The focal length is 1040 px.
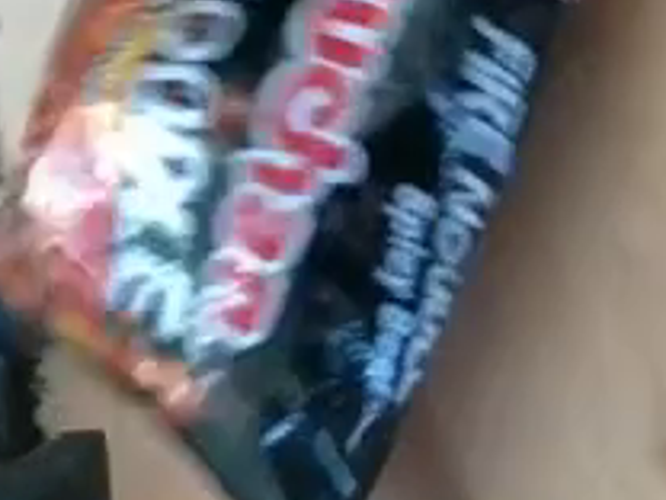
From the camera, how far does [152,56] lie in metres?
0.163

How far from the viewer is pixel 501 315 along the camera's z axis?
16.0 centimetres

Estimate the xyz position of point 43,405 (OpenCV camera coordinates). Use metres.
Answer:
(-0.071, 0.038, 0.255)

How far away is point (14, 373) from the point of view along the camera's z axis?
260 mm

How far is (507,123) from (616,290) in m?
0.028

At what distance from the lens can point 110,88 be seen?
0.167 m

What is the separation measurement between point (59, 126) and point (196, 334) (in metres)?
0.048

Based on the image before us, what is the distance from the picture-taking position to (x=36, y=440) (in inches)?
9.77

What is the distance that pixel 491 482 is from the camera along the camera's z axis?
154 millimetres

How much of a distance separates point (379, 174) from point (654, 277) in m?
0.041

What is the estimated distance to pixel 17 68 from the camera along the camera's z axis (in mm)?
304

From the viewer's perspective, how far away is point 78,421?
24.1 cm

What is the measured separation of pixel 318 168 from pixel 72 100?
5.1 centimetres

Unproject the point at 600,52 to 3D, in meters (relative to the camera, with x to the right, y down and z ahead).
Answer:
(0.041, -0.030, 0.159)

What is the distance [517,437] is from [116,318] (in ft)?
0.203

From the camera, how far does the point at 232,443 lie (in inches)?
5.59

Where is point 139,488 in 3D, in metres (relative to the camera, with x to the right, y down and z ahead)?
(-0.041, 0.050, 0.217)
